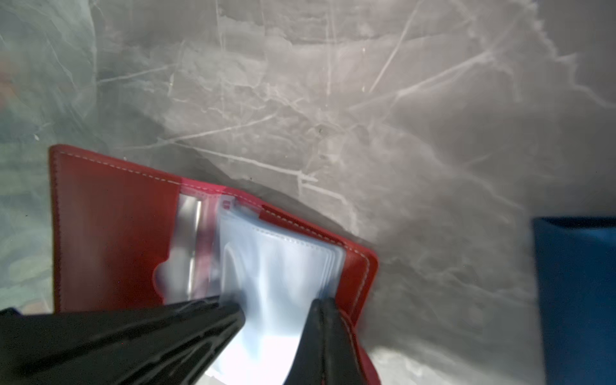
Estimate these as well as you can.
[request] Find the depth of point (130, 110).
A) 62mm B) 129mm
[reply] B
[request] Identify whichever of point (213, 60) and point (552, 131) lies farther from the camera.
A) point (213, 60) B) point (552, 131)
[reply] A
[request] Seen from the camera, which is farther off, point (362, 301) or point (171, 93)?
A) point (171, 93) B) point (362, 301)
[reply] A
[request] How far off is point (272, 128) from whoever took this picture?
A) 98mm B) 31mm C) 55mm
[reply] A
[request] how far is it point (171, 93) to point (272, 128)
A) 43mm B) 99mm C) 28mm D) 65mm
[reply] D
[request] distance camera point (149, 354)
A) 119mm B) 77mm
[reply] B
